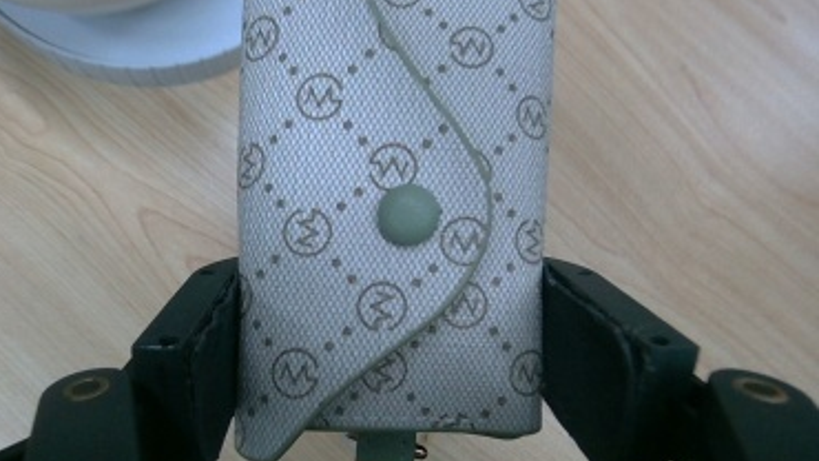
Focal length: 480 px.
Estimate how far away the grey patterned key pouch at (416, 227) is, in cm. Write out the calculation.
Physical span ~ 5.4 cm
Opposite edges: (241, 225), (542, 230)
Span in the image = sqrt((542 - 241)**2 + (230 - 225)**2) = 301 px
Distance = focal length * physical span / span in the image = 480 * 5.4 / 301 = 8.6 cm
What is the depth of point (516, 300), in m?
0.085
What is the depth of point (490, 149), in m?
0.083
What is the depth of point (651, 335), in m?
0.067
